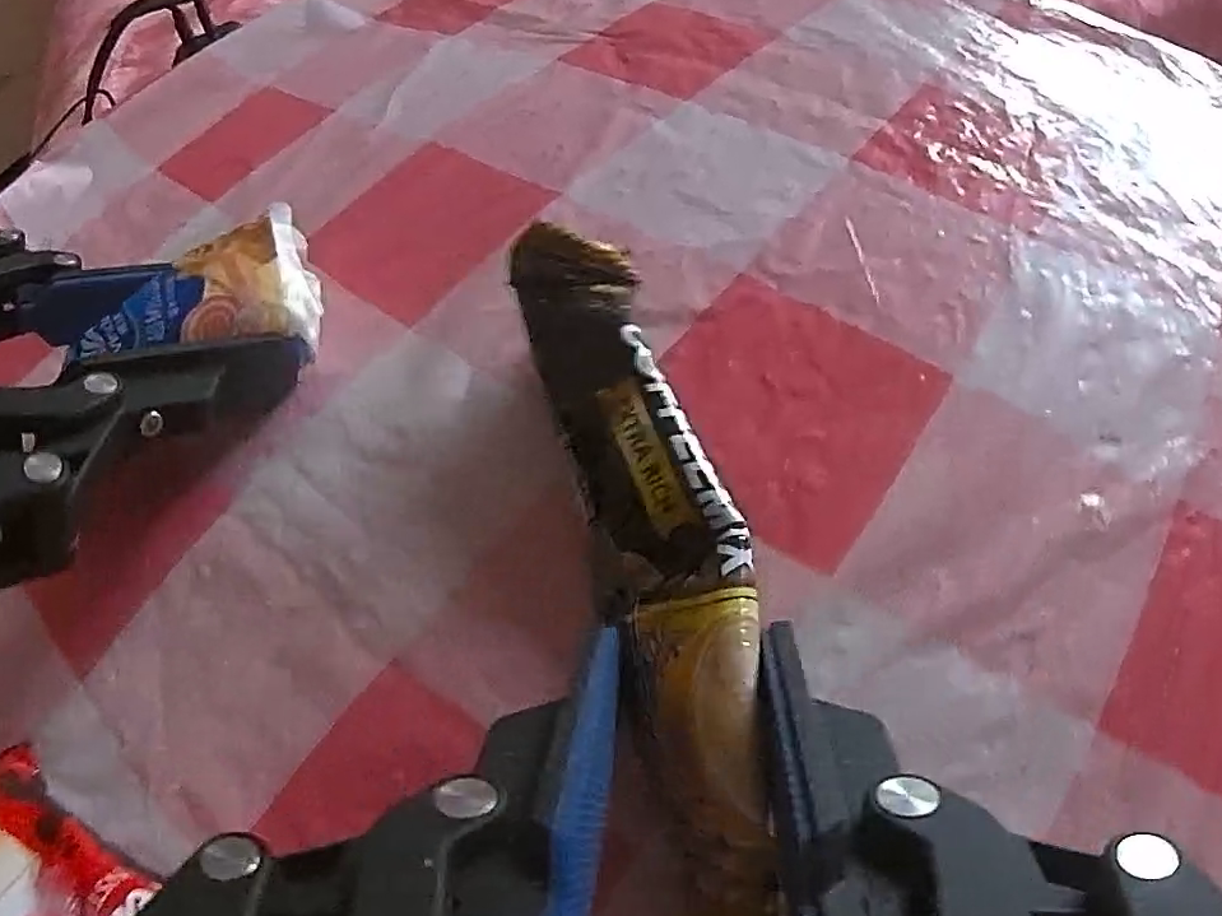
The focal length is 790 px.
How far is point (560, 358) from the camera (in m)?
0.149
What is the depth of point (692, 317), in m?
0.174
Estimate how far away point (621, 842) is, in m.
0.114
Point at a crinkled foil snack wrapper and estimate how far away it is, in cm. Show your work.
Position in the image: (674, 554)
Edges: (625, 632), (757, 597)
Apparent size = sqrt((757 - 625)**2 + (632 - 597)**2) = 137 px
Actual size ~ 2.1 cm
Distance from the camera = focal length * actual size / apparent size = 790 * 2.1 / 137 = 12.1 cm
